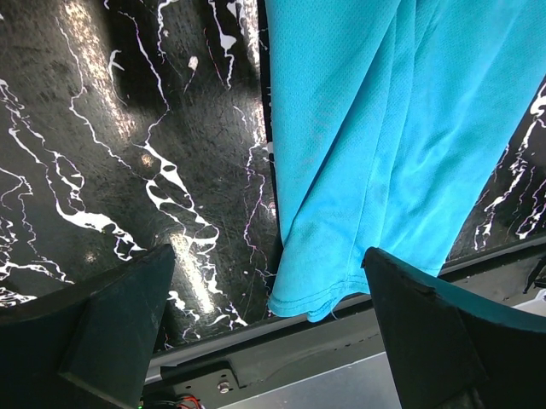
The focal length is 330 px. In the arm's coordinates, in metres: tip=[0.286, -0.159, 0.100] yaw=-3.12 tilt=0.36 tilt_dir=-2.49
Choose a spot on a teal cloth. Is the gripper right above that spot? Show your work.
Teal cloth: at (401, 97)
Going straight down, the gripper lands at: (232, 157)
Gap right in the picture ≈ 0.101 m
Gap up in the picture ≈ 0.038 m
Picture right, in the arm's axes = (cos(yaw), sin(yaw)) = (cos(-3.12), sin(-3.12)) = (-1.000, -0.022)
Picture up, in the arm's axes = (-sin(yaw), cos(yaw)) = (0.022, -1.000)
Move = gap right × picture right + gap up × picture up = 0.101 × (-1.000, -0.022) + 0.038 × (0.022, -1.000) = (-0.100, -0.040) m
Goal = tip + move = (0.286, -0.159) + (-0.100, -0.040) = (0.186, -0.199) m
Distance to move = √((-0.100)² + (-0.040)²) = 0.108 m
Lined up (within 0.02 m)? 0.108 ≥ 0.02, so no
